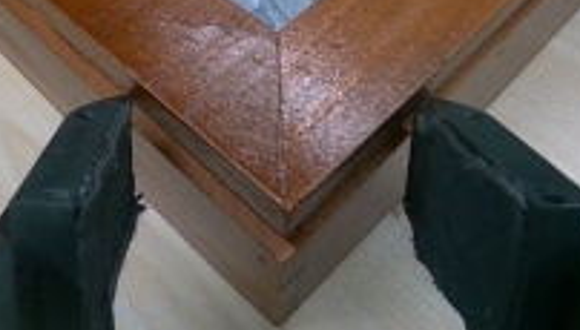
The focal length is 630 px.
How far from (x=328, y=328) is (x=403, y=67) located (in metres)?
0.08

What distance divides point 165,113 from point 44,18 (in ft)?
0.11

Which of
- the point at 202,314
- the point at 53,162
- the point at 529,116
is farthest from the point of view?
the point at 529,116

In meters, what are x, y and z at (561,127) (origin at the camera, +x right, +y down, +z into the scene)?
(0.070, -0.010, 0.171)

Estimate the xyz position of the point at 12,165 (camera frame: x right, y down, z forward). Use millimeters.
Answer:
(-74, 0, 160)

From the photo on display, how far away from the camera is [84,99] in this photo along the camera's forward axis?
11.6 centimetres

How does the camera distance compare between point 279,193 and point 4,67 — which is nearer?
point 279,193

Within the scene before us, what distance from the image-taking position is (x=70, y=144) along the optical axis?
0.257ft

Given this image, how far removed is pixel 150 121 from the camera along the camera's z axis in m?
0.09

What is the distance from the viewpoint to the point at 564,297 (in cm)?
7.6

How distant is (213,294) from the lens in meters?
0.15

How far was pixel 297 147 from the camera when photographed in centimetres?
8.2

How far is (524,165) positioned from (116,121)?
0.05 m

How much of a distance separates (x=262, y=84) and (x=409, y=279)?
8.2cm

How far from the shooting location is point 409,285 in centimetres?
15.1

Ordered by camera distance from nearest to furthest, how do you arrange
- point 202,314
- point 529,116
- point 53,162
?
1. point 53,162
2. point 202,314
3. point 529,116

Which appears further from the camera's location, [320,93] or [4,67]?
[4,67]

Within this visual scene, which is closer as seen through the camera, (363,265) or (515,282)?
(515,282)

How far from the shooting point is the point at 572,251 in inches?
2.89

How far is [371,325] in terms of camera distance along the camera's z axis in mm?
147

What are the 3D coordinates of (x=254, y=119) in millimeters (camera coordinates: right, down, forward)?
(-5, -6, 83)
